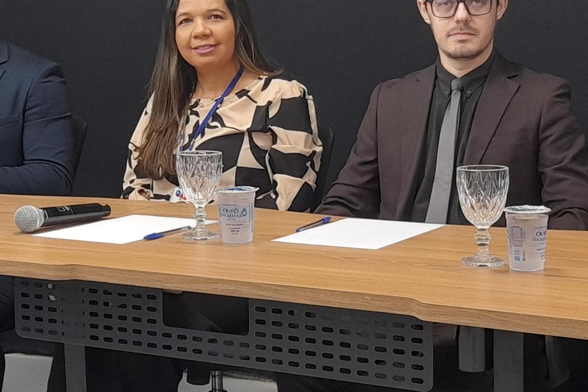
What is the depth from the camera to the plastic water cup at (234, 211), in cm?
195.5
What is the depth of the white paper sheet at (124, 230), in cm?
215.4
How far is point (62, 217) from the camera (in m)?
2.203
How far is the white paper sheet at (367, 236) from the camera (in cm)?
202.9
